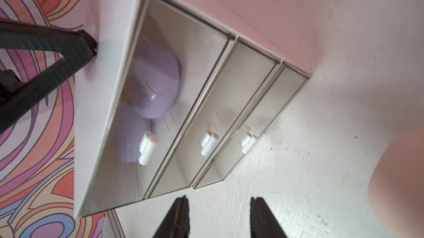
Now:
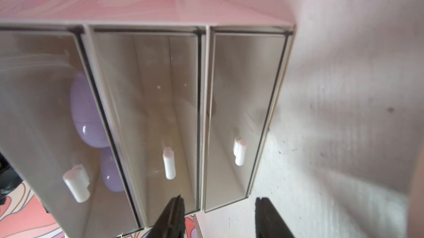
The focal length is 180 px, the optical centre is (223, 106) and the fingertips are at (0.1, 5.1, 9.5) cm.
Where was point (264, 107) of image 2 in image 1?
[269, 117]
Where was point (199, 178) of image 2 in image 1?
[207, 160]
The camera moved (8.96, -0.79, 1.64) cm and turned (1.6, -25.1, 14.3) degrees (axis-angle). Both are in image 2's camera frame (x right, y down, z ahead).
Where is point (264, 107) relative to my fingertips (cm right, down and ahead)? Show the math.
Same point in image 1: (269, 117)
Lens distortion: small
With the camera's turn undone = (269, 117) rotated by (-1.6, 25.1, -14.3) degrees = (373, 99)
Parallax in x = 373 - 264 = 109 px
Pixels from centre = 373 - 223 = 150 px
Depth = (focal length * move right - pixels from centre * move ahead) / parallax = (180 * 8.96 - 150 * 1.64) / 109 = (1612.8 - 246) / 109 = 1366.8 / 109 = 12.5 cm
Right of the camera = (x - centre x) * depth / focal length = (264 - 223) * 12.5 / 180 = 2.8 cm
Down from the camera = (y - centre y) * depth / focal length = (107 - 106) * 12.5 / 180 = 0.1 cm
From the fingertips = (right, down, depth) - fingertips = (2.8, 0.1, 12.5) - (0.1, 5.1, 9.5) = (2.7, -5.0, 3.0) cm
Between the fingers? no
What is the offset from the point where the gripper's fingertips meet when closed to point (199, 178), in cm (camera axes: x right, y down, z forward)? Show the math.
Same point in image 1: (207, 160)
Lens distortion: small
With the camera's turn undone = (207, 160) rotated by (-1.6, 25.1, -14.3) degrees = (304, 162)
Parallax in x = 304 - 199 = 105 px
Pixels from centre = 304 - 223 = 81 px
Depth = (focal length * move right - pixels from centre * move ahead) / parallax = (180 * 8.96 - 81 * 1.64) / 105 = (1612.8 - 132.84) / 105 = 1479.96 / 105 = 14.1 cm
Right of the camera: about -1.9 cm
Down from the camera: about 5.3 cm
From the fingertips = (right, down, depth) - fingertips = (-1.9, 5.3, 14.1) - (0.1, 5.1, 9.5) = (-2.0, 0.2, 4.6) cm
Between the fingers? no
